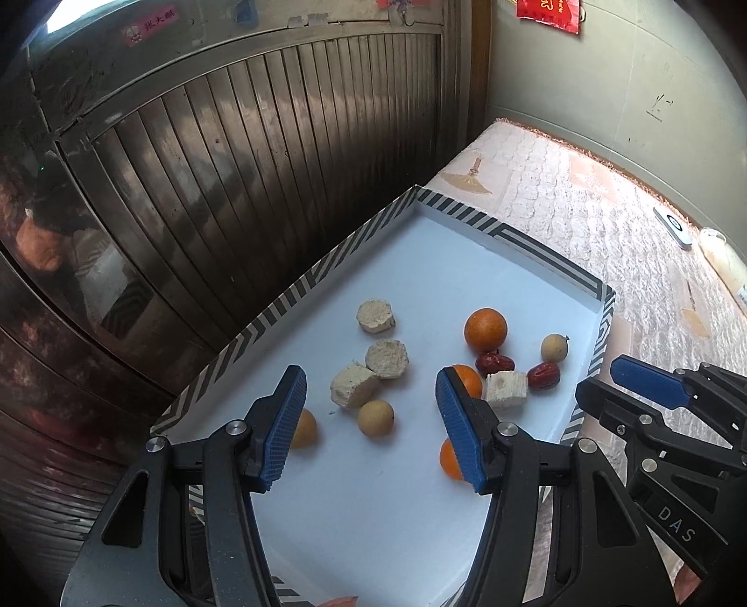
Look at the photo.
Would the longan make it through a 2 inches-wide passage? Answer: Yes
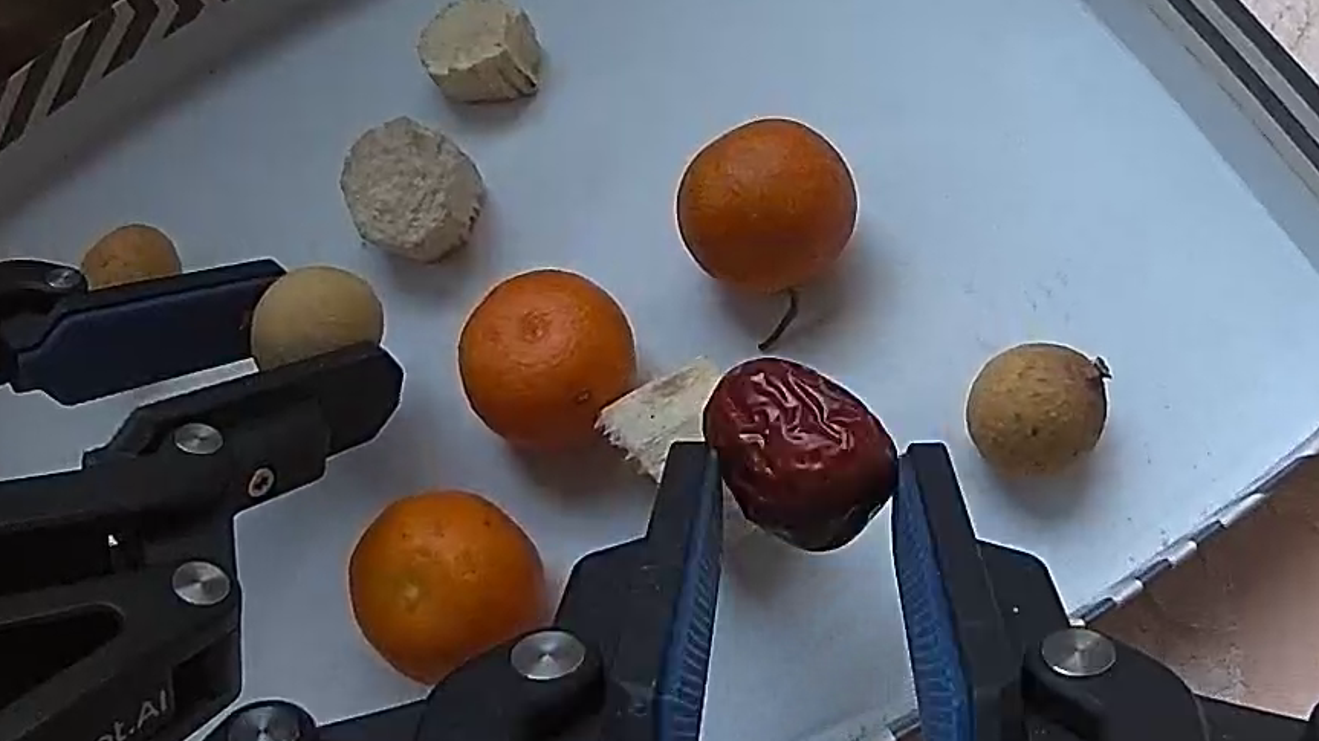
Would the wrinkled red date make it through a 0.55 inches-wide passage? Answer: No
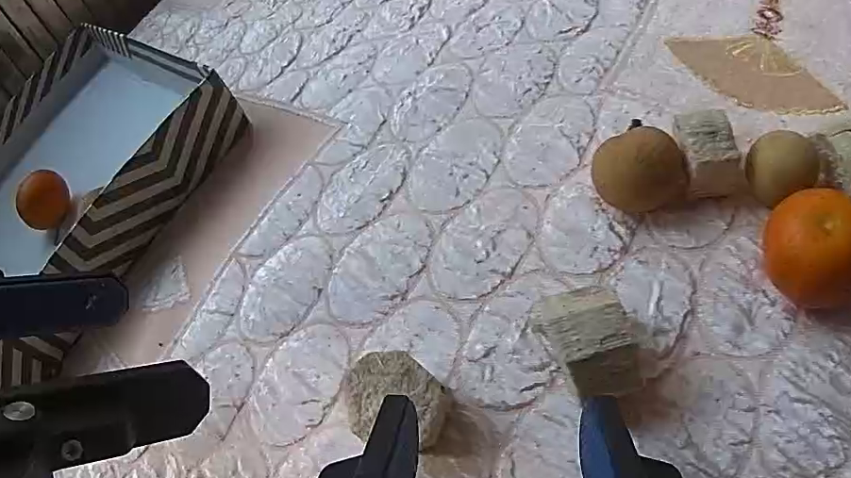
Would the brown fruit located at [638, 169] make it through a 2 inches-wide passage? Answer: Yes
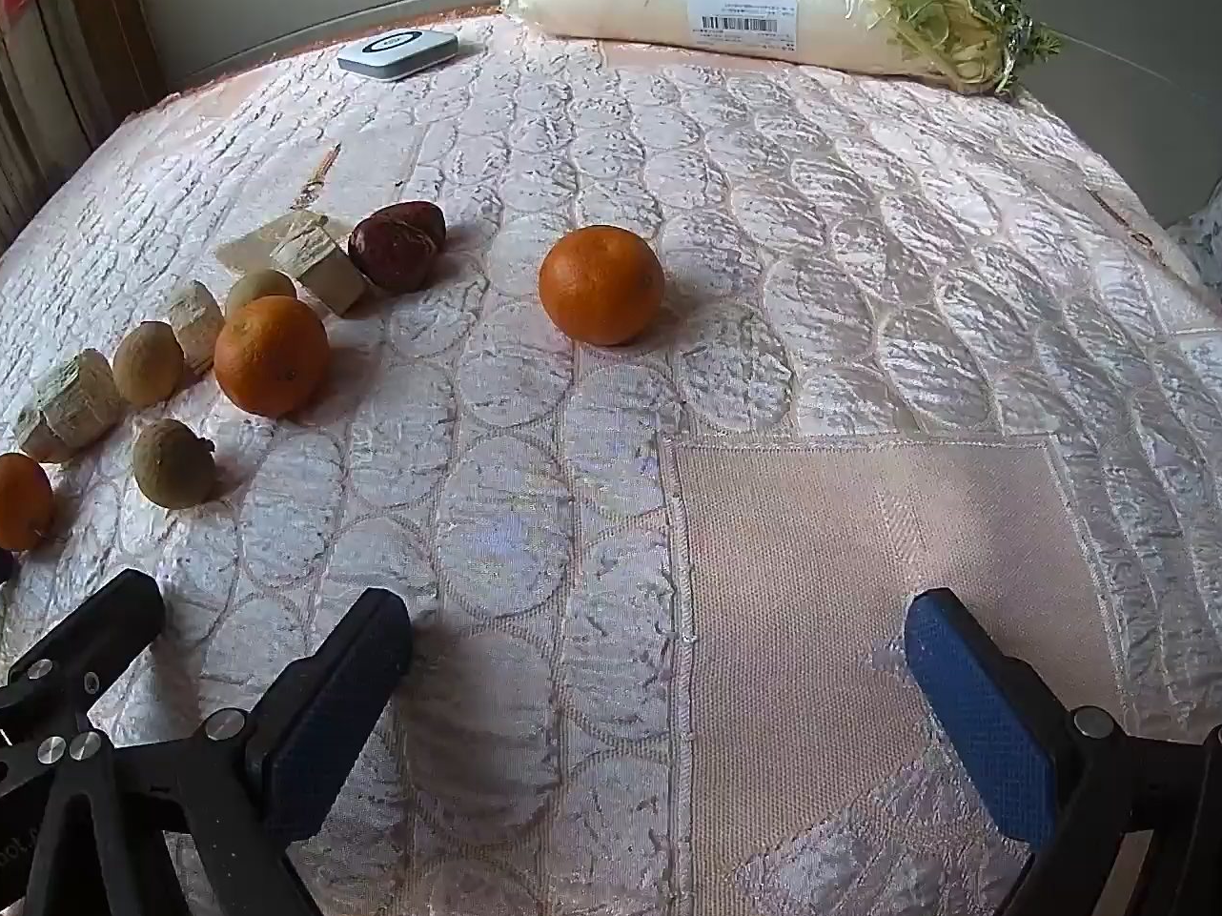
Would the small orange make it through a 2.2 inches-wide passage? Answer: Yes
